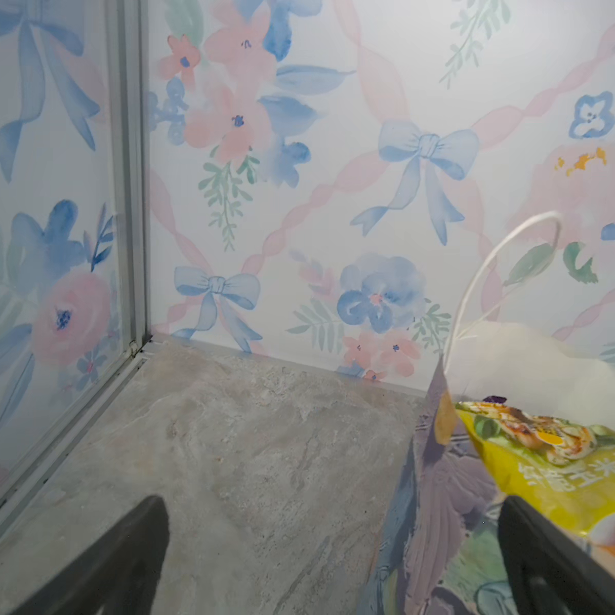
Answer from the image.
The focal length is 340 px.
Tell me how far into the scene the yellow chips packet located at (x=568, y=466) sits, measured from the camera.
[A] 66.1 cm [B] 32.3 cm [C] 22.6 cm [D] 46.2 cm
C

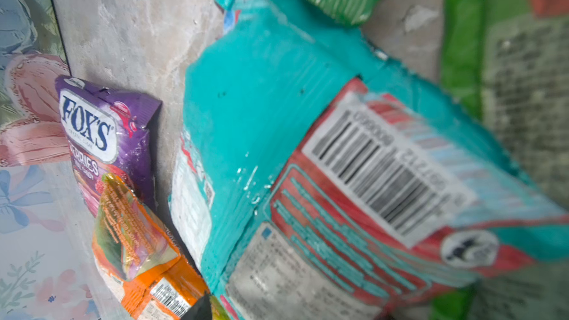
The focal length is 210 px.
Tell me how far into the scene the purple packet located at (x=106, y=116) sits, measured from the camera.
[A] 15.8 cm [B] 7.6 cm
A

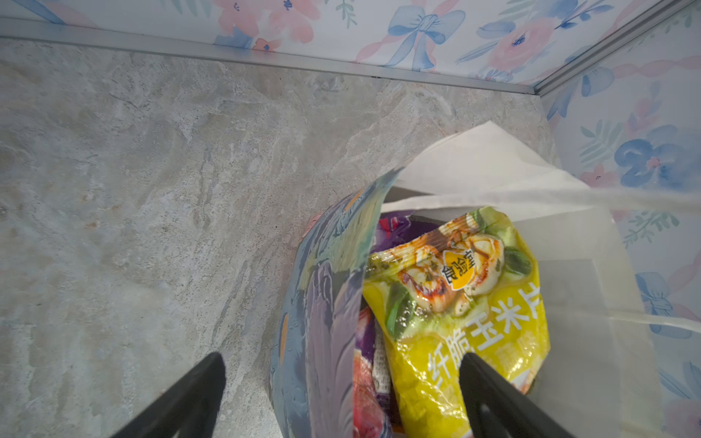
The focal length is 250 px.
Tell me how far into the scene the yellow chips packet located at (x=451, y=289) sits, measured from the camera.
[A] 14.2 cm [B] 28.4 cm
A

